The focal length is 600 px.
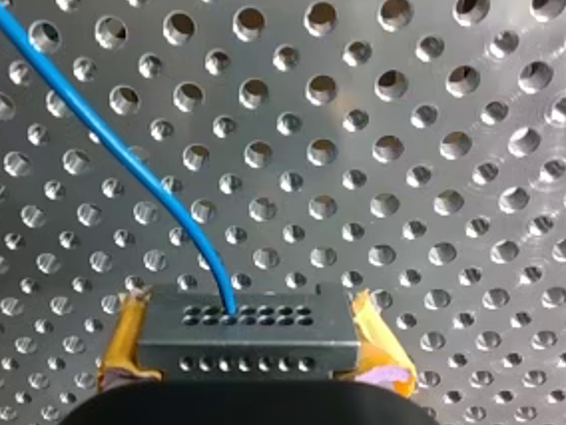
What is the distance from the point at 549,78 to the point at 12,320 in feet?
0.675

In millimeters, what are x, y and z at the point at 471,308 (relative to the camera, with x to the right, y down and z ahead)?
(68, 35, 224)

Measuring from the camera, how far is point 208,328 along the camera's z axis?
0.370 ft

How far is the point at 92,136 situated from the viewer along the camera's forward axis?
0.190 m

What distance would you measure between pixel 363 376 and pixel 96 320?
147 mm

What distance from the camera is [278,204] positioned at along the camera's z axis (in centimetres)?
20.2

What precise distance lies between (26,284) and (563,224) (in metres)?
0.192

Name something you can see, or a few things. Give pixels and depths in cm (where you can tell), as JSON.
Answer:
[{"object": "blue cable", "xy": [112, 140]}, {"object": "dark grey connector", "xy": [250, 332], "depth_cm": 11.2}]

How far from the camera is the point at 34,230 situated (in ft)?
0.682

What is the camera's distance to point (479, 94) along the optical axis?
7.20 inches

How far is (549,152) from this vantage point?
0.631 ft

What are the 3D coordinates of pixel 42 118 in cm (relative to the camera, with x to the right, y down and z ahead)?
(-7.6, -3.0, 18.6)

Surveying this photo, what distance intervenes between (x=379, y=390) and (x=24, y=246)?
0.168 meters

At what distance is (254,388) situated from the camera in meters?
0.082

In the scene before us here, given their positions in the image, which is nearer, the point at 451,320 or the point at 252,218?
the point at 252,218

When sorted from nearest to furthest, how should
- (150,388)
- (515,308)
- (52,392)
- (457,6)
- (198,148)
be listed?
(150,388) < (457,6) < (198,148) < (515,308) < (52,392)

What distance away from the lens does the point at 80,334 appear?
0.764 ft

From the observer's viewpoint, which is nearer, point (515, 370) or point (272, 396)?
point (272, 396)
